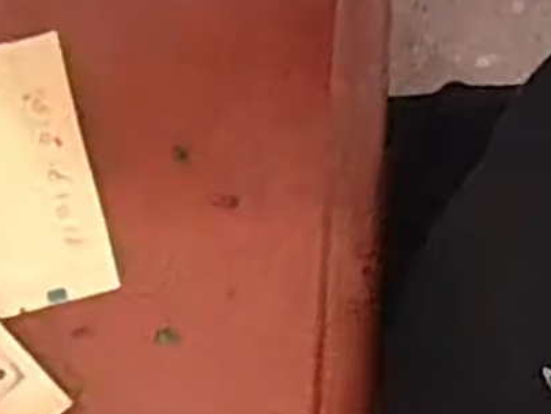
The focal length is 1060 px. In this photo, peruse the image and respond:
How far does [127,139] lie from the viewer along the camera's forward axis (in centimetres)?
44.6

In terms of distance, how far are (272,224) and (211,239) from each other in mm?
26

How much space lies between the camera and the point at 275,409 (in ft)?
1.367

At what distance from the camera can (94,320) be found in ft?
1.380

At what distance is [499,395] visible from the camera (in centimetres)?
42.6

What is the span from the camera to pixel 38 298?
1.380 feet

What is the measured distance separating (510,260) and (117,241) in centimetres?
16.4

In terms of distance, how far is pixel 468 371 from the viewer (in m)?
0.434

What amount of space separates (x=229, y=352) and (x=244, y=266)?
3.5 centimetres

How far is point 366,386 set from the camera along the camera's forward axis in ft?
1.390

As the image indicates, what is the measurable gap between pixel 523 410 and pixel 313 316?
0.092m

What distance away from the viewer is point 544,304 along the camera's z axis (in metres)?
0.436

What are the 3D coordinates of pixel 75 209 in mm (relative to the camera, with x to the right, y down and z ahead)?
(-80, 1, 431)

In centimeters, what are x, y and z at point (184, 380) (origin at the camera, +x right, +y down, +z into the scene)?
(-3.5, 6.7, 41.8)

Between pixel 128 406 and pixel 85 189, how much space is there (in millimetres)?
88

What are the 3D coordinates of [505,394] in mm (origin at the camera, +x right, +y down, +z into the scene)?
(93, 76, 426)

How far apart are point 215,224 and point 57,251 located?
0.206 feet

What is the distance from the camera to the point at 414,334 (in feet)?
1.459
